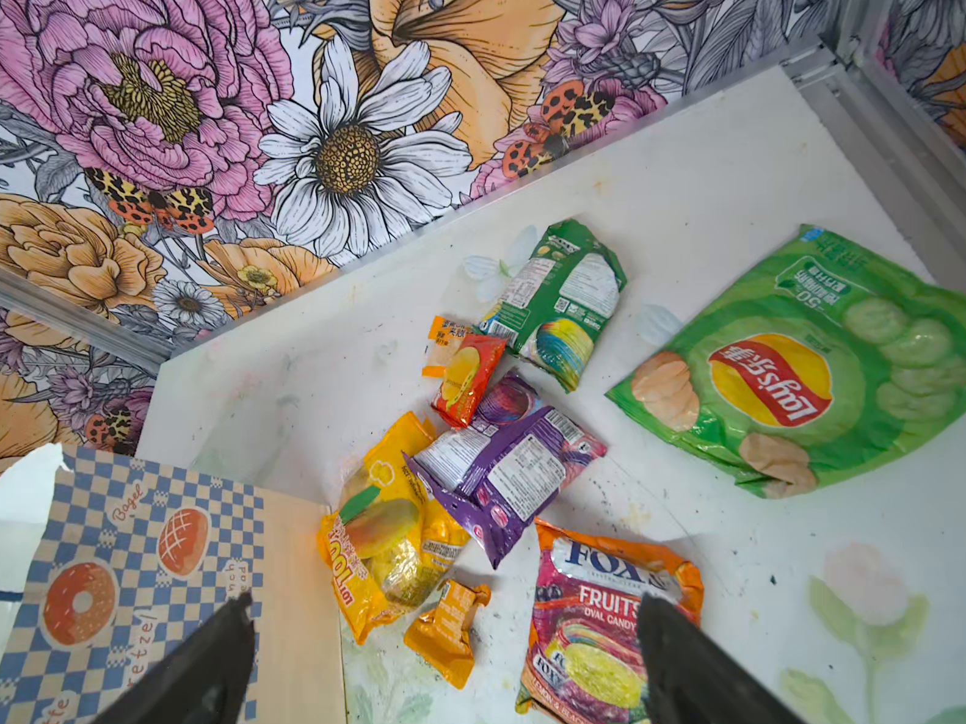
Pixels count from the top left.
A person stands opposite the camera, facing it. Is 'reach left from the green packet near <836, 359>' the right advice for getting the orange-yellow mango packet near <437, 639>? no
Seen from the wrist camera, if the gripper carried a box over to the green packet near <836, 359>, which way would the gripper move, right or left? right
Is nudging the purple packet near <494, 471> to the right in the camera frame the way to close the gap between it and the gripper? no
